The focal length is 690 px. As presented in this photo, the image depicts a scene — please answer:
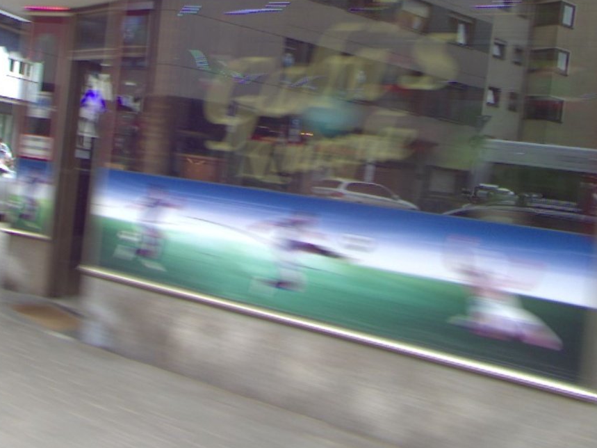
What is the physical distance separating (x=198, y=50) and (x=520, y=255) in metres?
5.41

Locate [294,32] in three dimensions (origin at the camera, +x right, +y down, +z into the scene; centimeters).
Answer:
(-6, -214, 795)

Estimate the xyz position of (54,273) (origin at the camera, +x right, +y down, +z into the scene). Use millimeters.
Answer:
(-2184, 432, 5929)

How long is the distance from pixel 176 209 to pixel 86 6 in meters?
2.25

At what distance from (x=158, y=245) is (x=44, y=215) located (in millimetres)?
2045

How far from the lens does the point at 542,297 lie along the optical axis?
3.54 m

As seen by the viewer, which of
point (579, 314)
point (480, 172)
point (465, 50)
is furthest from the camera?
point (465, 50)

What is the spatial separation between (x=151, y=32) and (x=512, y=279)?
296cm

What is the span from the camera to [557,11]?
3.62m

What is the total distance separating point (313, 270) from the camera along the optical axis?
3964mm

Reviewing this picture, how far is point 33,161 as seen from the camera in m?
5.83

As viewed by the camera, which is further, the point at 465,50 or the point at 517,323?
the point at 465,50

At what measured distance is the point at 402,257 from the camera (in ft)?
12.4

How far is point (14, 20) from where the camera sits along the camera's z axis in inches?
304

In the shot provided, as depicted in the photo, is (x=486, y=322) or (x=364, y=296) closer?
(x=486, y=322)

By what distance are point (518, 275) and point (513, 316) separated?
0.20 metres

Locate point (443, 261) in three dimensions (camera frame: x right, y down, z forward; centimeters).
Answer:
(72, 18, 372)

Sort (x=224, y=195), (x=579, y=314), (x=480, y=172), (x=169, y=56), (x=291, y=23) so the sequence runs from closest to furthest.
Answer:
1. (x=579, y=314)
2. (x=480, y=172)
3. (x=224, y=195)
4. (x=169, y=56)
5. (x=291, y=23)

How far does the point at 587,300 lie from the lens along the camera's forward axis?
137 inches

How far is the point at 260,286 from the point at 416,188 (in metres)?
1.28

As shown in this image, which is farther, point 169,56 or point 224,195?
point 169,56

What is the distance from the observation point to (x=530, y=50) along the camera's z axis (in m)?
8.13

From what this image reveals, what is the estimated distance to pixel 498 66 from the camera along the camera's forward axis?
8.24 m
